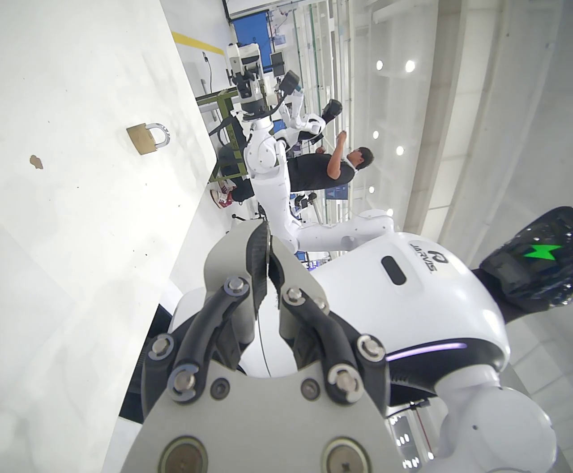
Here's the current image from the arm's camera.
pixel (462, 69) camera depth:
2.56 m
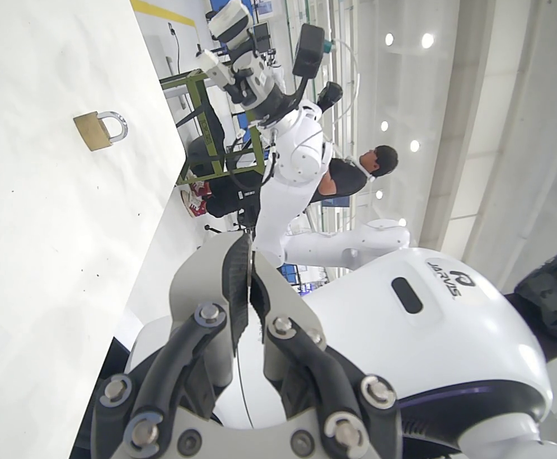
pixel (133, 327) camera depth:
0.74 m
